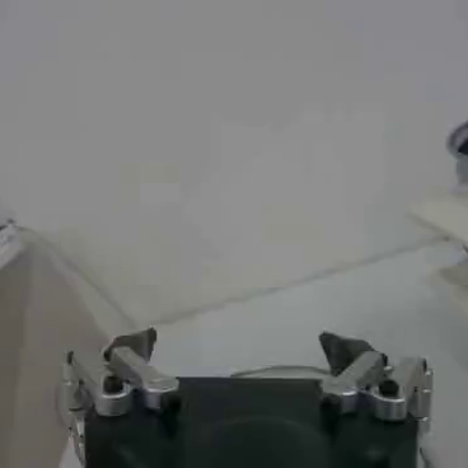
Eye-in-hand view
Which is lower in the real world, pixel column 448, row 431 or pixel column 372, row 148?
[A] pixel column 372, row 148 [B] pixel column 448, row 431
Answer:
B
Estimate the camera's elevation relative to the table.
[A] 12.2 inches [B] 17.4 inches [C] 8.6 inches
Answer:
A
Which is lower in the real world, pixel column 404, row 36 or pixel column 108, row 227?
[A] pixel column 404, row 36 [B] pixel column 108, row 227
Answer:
B
